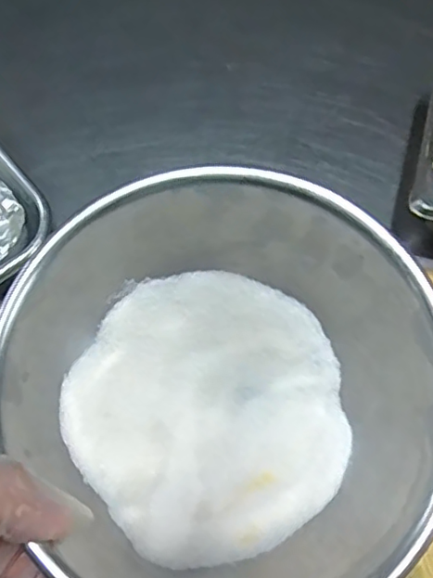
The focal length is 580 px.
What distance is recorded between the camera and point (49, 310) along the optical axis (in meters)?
0.243

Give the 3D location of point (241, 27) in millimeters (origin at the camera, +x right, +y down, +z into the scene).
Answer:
(20, -223, 511)

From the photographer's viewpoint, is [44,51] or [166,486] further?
[44,51]

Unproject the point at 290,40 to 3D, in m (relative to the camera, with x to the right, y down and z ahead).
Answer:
(0.062, -0.212, 0.515)

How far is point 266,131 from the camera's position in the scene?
1.537 ft

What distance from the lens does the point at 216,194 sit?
9.79 inches

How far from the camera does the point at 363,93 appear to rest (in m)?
0.506

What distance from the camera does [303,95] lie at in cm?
49.4

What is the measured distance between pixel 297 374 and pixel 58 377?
0.360 ft

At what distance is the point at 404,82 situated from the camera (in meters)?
0.519

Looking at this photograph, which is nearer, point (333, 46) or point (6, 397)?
point (6, 397)

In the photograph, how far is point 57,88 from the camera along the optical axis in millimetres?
484

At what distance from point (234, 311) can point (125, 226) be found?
6.7 cm

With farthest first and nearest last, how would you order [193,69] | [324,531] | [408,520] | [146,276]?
[193,69]
[146,276]
[324,531]
[408,520]

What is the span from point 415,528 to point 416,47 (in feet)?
1.501

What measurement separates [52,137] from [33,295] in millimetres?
266

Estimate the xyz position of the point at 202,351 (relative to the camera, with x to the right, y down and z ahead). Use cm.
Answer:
(-0.7, 3.0, 27.9)

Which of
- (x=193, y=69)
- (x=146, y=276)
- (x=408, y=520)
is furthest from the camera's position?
(x=193, y=69)

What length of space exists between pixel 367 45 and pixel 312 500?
0.420 m

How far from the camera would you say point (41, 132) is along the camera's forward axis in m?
0.463

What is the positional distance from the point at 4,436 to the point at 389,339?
160 mm

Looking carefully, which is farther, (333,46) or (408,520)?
(333,46)

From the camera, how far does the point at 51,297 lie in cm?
24.2
